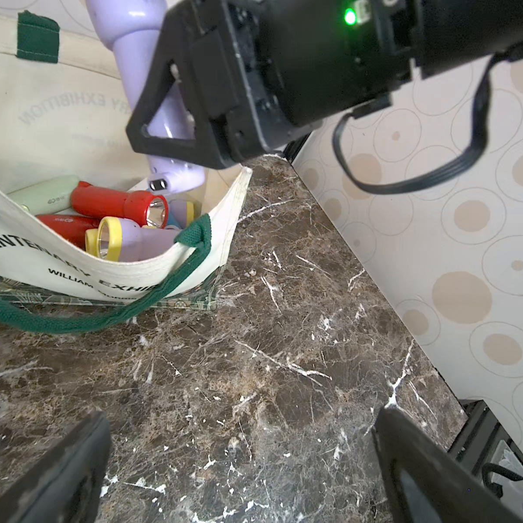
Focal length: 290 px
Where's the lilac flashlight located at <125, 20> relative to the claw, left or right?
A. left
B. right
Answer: A
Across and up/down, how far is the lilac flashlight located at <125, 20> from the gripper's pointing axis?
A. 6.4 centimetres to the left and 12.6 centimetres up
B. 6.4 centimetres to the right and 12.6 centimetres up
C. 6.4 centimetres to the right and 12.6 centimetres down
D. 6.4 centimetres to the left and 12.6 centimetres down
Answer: A
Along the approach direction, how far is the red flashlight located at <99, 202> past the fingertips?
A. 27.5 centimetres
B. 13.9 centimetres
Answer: A
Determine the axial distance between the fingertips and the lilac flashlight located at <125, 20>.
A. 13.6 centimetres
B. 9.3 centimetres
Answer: A
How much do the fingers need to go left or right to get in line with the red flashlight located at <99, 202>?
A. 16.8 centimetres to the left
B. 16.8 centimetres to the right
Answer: A
